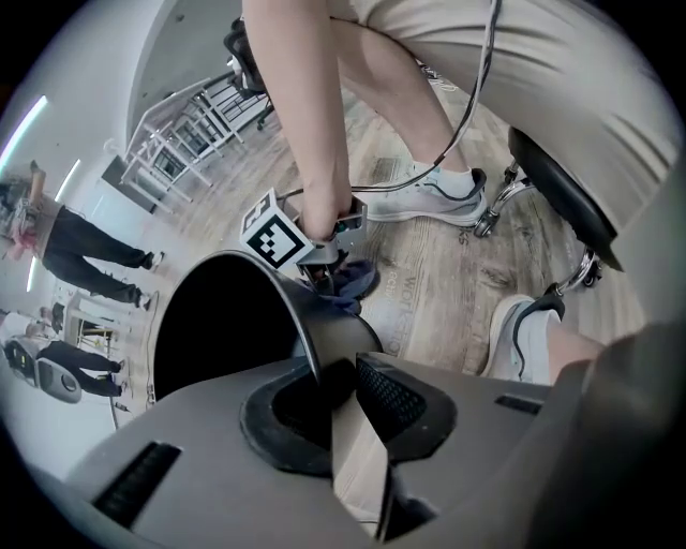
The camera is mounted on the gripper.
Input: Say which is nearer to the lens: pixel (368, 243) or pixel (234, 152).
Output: pixel (368, 243)
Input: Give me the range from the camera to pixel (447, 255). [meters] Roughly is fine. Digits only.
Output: 0.30
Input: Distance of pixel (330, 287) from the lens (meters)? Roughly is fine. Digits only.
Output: 0.27
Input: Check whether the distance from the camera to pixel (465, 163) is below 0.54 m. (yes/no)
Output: Yes
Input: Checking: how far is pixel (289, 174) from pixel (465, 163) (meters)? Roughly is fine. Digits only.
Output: 0.64
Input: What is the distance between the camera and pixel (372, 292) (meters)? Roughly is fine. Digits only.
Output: 0.32
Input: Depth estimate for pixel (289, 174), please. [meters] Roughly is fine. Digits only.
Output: 0.61
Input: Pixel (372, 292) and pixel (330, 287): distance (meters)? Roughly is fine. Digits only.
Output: 0.10
